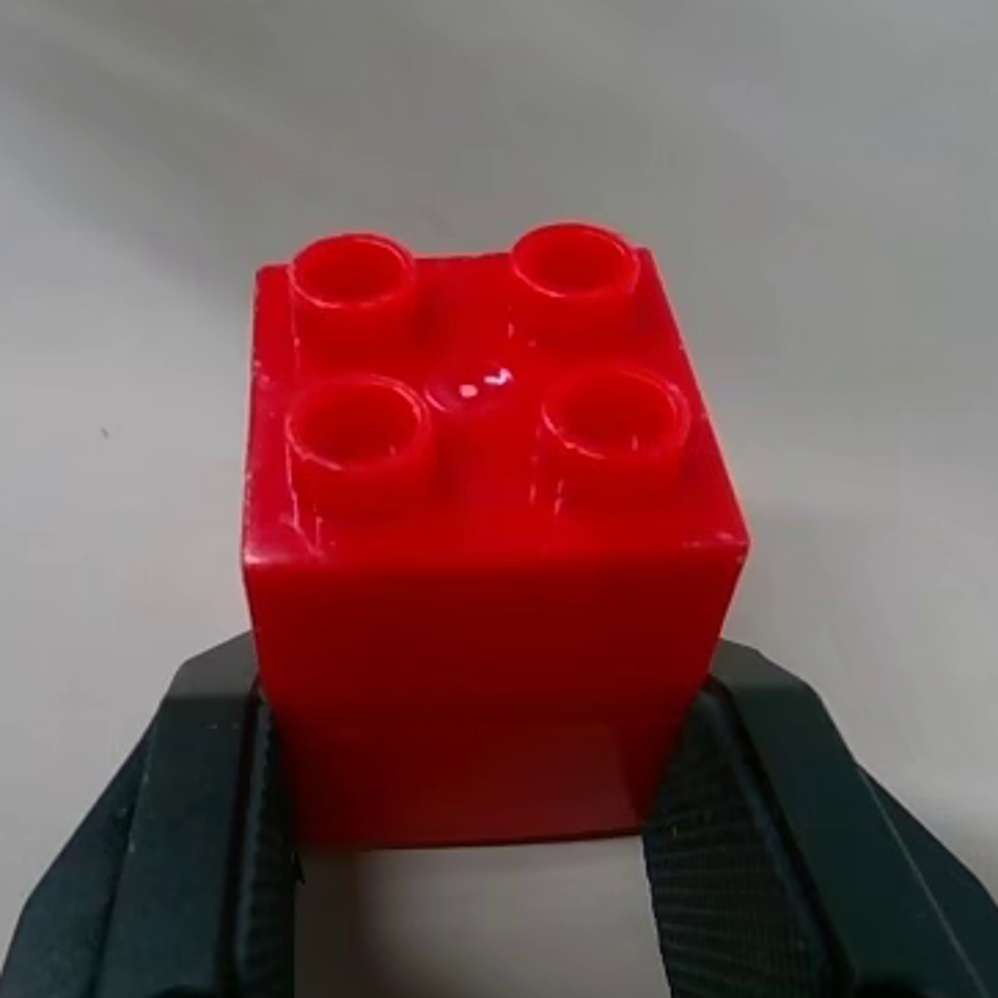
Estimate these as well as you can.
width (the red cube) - 31 millimetres
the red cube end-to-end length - 47 millimetres
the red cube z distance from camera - 67 millimetres
